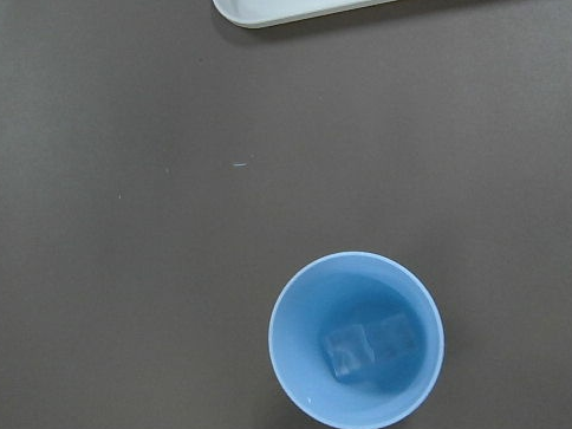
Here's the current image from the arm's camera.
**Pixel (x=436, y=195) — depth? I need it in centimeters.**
32.5 centimeters

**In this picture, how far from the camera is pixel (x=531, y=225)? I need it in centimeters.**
30.7 centimeters

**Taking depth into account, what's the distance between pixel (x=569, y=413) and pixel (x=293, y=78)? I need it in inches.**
10.2 inches

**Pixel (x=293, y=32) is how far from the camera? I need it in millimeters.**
377 millimeters

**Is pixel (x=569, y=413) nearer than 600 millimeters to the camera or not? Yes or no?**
yes

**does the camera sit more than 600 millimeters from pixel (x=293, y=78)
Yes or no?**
no

